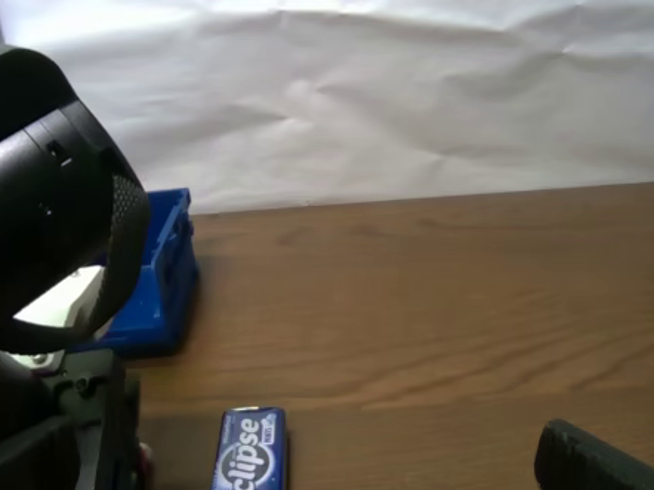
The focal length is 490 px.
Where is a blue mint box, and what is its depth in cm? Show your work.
Pixel: (249, 480)
Edge pixels: (215, 468), (286, 470)
Apparent size = sqrt((286 - 215)**2 + (470 - 468)**2) = 71 px
Physical size ~ 3.8 cm
Distance = focal length * physical size / apparent size = 490 * 3.8 / 71 = 26.2 cm
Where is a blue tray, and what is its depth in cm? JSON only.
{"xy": [147, 327], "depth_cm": 35.5}
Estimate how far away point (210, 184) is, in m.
0.59
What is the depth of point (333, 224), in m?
0.57
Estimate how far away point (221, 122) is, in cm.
54.9
